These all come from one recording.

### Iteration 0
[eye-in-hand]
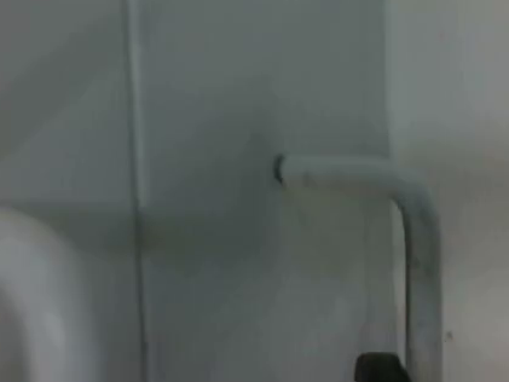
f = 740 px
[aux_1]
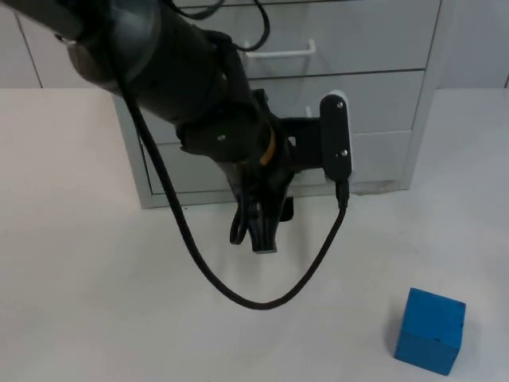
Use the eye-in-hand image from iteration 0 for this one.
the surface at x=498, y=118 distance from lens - 17.6cm
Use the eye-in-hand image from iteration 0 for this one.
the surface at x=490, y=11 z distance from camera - 17.6cm

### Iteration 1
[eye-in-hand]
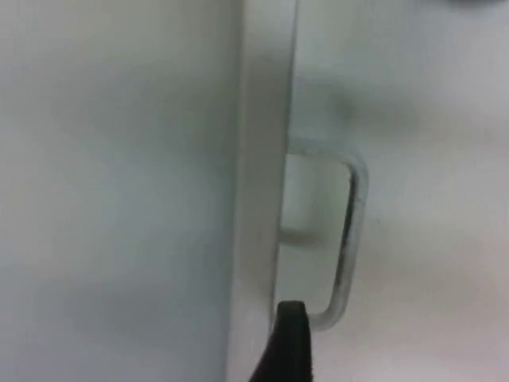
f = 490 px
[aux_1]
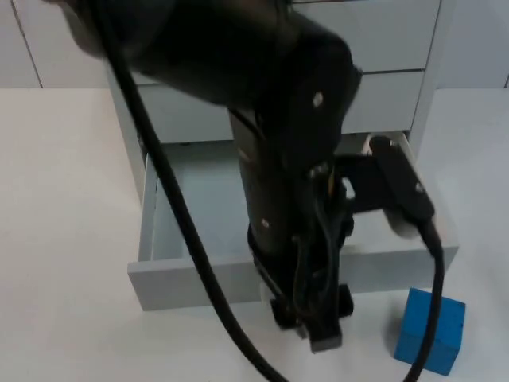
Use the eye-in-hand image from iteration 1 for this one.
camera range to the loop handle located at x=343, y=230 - 20.0cm
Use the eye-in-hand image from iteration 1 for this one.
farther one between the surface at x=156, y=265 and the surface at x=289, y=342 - the surface at x=156, y=265
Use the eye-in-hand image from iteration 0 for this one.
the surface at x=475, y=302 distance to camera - 18.2cm
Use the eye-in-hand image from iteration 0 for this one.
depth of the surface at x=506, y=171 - 17.6cm
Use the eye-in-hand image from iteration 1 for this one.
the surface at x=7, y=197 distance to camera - 22.5cm
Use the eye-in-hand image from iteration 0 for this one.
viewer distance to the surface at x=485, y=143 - 17.9cm
